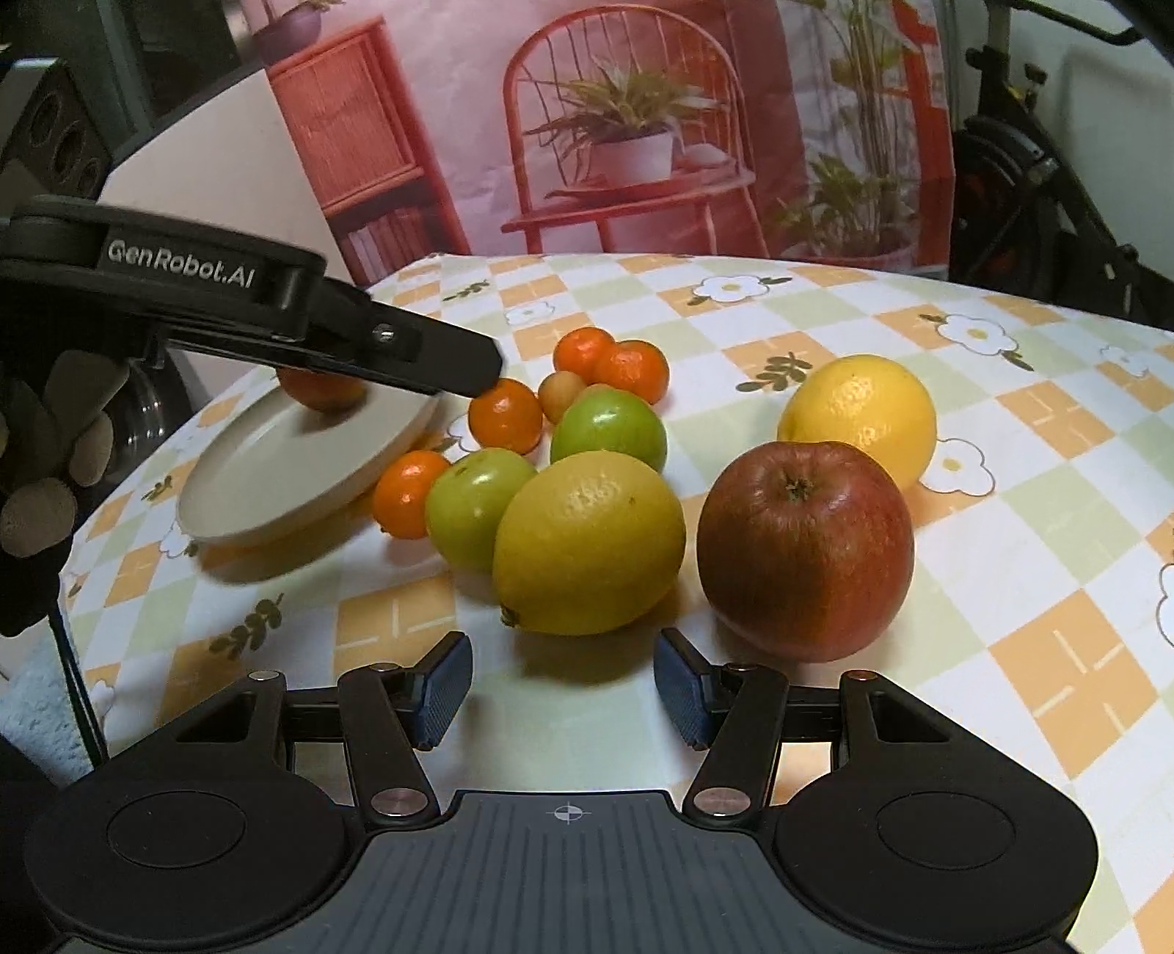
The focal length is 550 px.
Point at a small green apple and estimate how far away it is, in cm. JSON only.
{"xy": [467, 501], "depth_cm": 19.2}
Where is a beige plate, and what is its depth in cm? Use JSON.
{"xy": [283, 465], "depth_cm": 32.8}
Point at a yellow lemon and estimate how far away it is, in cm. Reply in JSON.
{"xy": [866, 402], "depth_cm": 16.2}
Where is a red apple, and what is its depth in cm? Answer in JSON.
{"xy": [805, 531], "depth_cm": 12.7}
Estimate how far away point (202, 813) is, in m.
0.046
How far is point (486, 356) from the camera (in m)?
0.153
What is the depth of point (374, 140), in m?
0.693
